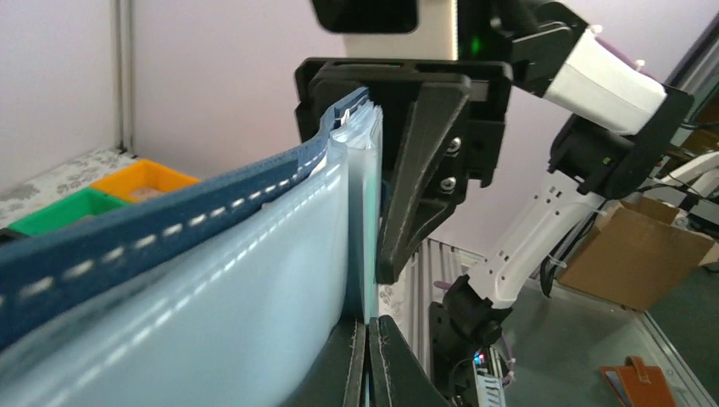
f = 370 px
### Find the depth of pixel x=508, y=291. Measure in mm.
487 mm

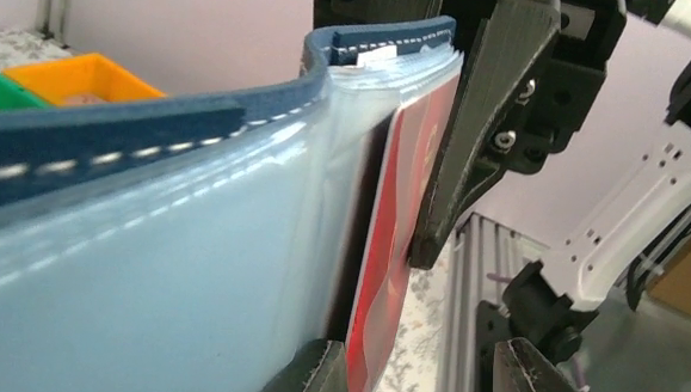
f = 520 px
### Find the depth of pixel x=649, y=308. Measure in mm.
817 mm

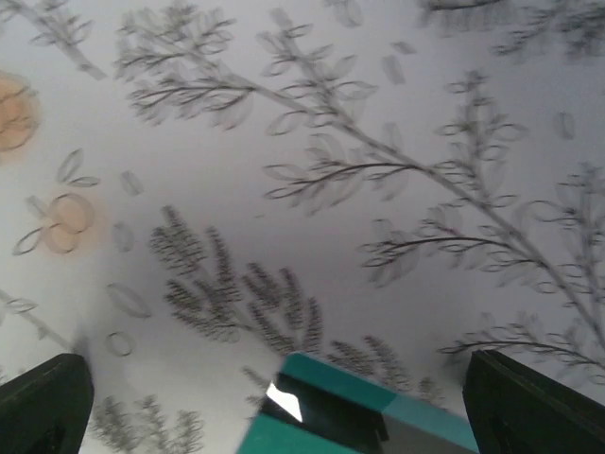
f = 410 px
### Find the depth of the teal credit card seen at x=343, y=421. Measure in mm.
99 mm

